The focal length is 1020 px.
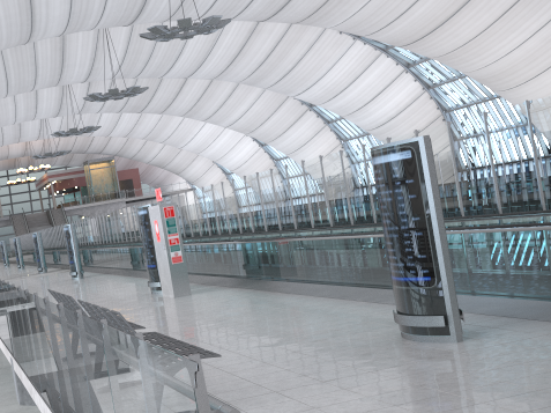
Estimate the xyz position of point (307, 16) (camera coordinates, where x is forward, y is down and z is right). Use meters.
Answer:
(55.25, -10.11, 1.68)

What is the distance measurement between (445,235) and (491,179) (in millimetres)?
4342

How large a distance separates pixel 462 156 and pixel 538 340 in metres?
5.56

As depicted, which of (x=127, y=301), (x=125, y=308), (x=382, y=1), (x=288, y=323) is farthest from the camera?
(x=382, y=1)

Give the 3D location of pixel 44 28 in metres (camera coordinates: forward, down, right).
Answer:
(49.63, -8.75, -11.34)

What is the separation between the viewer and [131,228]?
37.9 m

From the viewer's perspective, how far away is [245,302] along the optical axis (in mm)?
16390

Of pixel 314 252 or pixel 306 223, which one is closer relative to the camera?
pixel 314 252

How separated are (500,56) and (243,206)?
35702 millimetres

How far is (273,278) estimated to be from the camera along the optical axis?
58.2 feet

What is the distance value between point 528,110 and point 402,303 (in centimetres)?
372

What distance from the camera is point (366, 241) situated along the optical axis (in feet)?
45.0

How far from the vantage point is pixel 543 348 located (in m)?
8.46

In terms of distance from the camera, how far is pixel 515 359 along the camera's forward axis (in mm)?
8184

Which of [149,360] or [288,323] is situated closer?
[149,360]

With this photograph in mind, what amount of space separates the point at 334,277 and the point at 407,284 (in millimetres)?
5286

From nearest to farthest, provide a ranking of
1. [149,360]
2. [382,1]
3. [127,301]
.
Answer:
[149,360], [127,301], [382,1]

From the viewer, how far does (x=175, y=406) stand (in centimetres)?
366

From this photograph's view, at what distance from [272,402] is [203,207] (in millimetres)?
19658

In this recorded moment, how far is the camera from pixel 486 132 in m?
13.4

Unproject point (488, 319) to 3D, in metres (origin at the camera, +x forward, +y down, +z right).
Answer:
(10.50, 1.14, 2.11)

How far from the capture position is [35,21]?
48.2 metres
